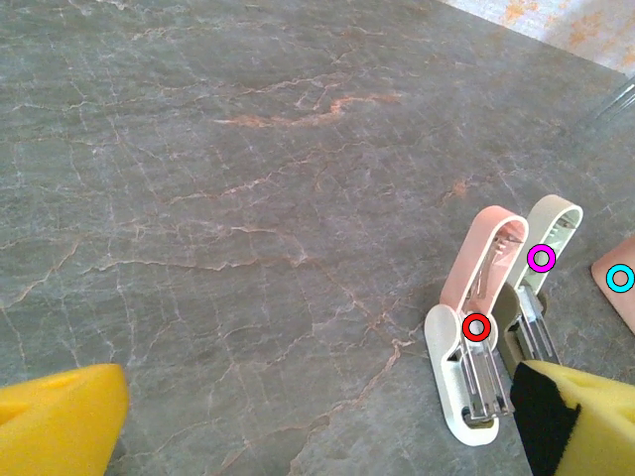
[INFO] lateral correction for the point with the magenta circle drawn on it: Right 128 mm
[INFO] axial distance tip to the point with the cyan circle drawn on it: 179 mm
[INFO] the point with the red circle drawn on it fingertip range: 137 mm
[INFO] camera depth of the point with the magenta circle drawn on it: 222 mm
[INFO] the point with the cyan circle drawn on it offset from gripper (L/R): Right 224 mm
